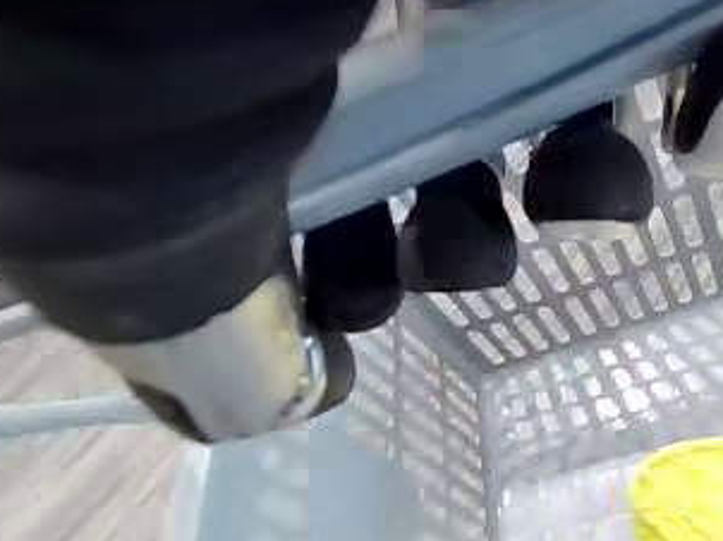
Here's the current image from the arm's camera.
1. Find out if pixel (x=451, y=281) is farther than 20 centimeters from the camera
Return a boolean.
false
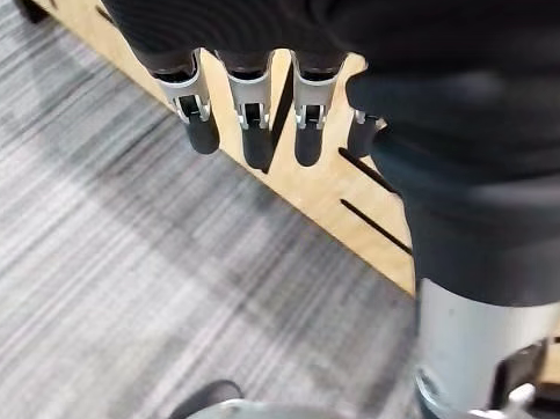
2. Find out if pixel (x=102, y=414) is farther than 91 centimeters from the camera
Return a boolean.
false
